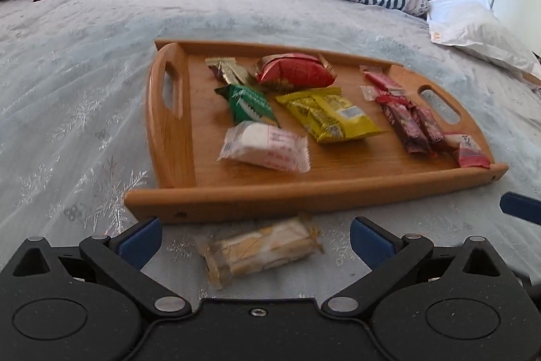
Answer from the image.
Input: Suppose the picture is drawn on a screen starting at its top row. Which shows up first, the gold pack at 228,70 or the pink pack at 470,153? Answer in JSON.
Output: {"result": "the gold pack"}
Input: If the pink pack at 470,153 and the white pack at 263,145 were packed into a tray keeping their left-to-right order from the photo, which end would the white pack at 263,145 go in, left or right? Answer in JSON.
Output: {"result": "left"}
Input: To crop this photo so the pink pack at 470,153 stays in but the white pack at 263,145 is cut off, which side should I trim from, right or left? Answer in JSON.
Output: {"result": "left"}
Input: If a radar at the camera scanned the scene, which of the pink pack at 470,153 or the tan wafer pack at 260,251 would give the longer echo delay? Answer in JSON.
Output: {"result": "the pink pack"}
